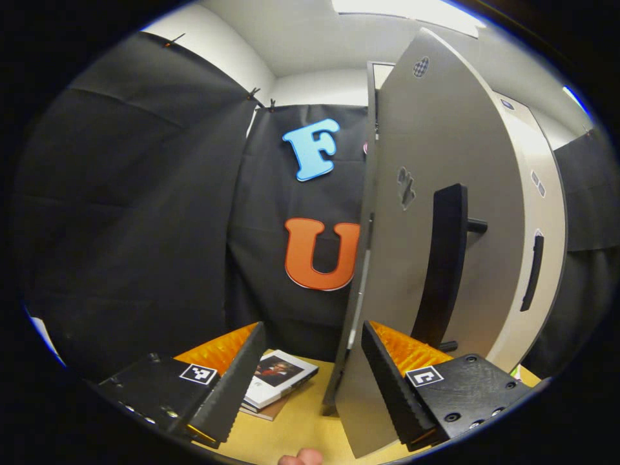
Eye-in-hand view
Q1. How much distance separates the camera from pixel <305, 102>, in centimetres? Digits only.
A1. 102.9

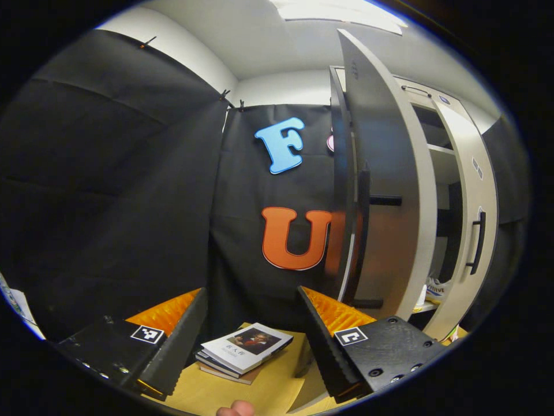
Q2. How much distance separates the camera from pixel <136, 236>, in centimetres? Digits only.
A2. 48.9

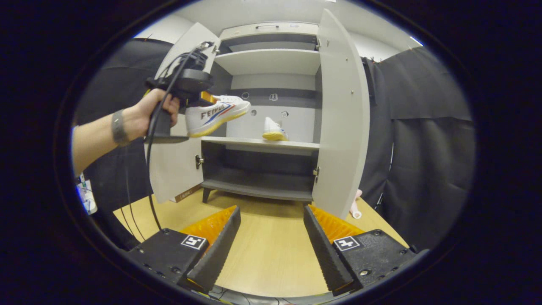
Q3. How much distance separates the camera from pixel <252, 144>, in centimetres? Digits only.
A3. 50.0

